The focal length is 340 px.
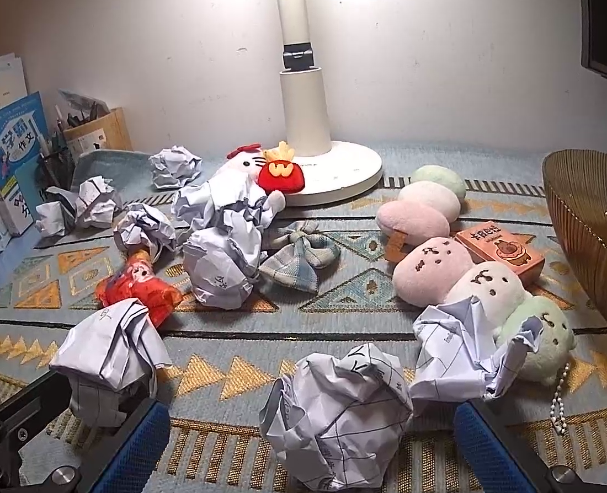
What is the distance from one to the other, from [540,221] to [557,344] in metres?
0.179

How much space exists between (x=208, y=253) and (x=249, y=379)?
7.6 centimetres

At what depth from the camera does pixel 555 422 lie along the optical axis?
0.112 metres

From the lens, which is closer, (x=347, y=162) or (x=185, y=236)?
(x=185, y=236)

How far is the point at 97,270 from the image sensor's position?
0.891 feet

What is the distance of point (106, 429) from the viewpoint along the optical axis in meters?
0.140

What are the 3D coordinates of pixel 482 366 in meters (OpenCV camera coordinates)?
(0.076, 0.048, 0.123)

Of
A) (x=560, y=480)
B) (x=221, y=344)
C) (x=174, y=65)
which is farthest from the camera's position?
(x=174, y=65)

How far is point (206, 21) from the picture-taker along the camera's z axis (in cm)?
35.7

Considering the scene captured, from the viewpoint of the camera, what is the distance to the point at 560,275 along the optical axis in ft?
0.643

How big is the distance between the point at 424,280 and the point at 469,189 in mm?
186

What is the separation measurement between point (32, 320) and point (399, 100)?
45.7cm

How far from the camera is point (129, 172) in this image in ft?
1.394

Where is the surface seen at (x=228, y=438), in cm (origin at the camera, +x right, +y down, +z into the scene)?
(-3.5, 8.6, 13.4)

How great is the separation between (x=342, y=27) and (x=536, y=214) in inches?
11.66

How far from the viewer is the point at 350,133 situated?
1.374 feet

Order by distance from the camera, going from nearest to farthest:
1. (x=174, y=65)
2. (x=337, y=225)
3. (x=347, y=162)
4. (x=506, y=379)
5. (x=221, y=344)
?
1. (x=506, y=379)
2. (x=221, y=344)
3. (x=337, y=225)
4. (x=347, y=162)
5. (x=174, y=65)

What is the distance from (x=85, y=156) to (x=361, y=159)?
349mm

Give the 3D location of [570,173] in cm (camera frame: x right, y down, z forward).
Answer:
(21.7, -7.1, 21.4)

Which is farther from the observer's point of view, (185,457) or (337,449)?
(185,457)

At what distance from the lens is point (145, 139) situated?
17.77 inches

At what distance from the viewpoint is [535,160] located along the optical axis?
0.365m
